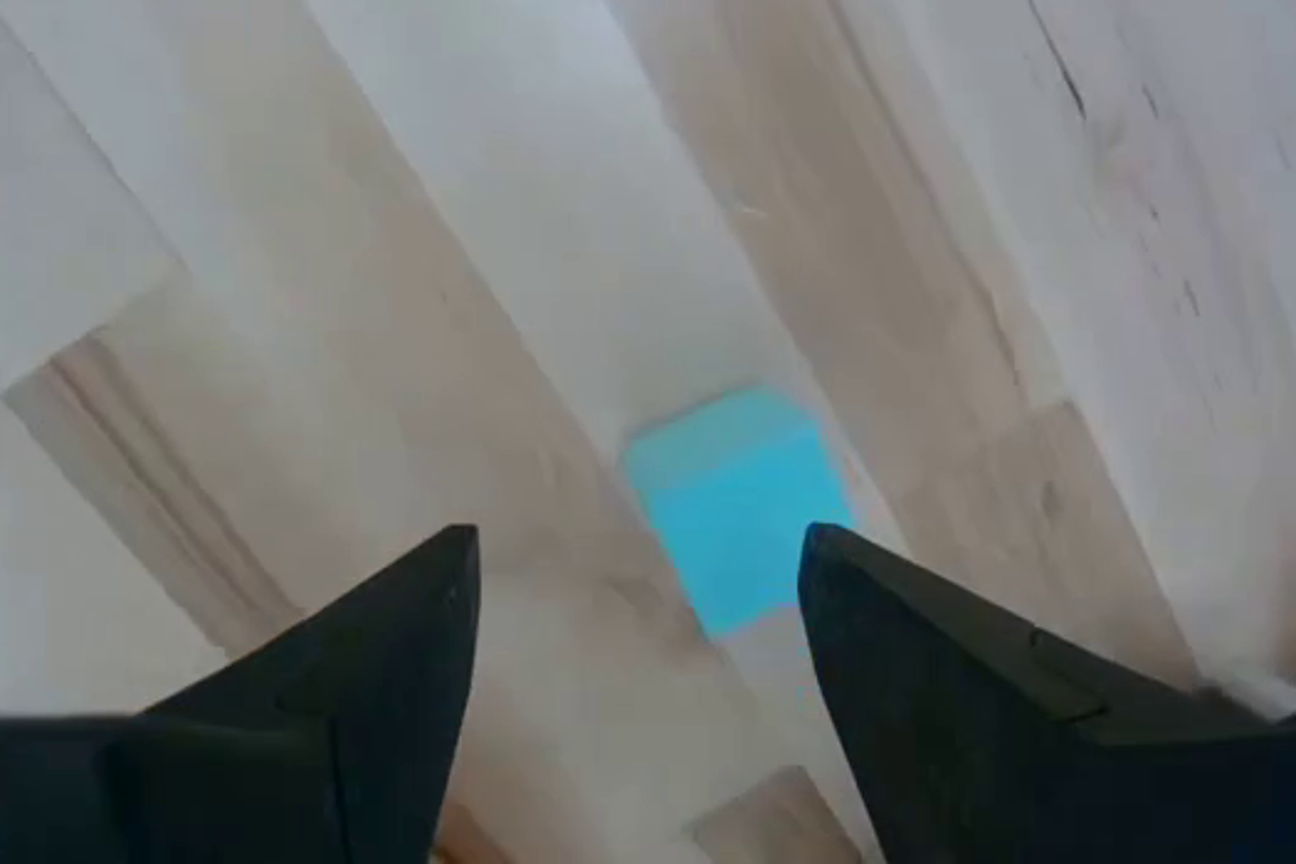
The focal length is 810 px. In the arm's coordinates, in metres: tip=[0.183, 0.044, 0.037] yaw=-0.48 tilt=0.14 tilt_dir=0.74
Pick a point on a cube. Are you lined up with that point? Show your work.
Cube: pixel (734, 504)
Spot straight below the gripper: (614, 468)
Error right in the picture ≈ 0.019 m
Error up in the picture ≈ -0.002 m
Picture right, in the arm's axes = (cos(yaw), sin(yaw)) = (cos(-0.48), sin(-0.48)) = (0.887, -0.462)
Picture up, in the arm's axes = (-sin(yaw), cos(yaw)) = (0.462, 0.887)
Move = error right × picture right + error up × picture up = 0.019 × (0.887, -0.462) + (-0.002) × (0.462, 0.887) = (0.016, -0.011) m
New position = tip + move = (0.183, 0.044) + (0.016, -0.011) = (0.199, 0.033) m
Distance to move = √(0.016² + (-0.011)²) = 0.019 m
Lined up (within 0.02 m)? 0.019 < 0.02, so yes
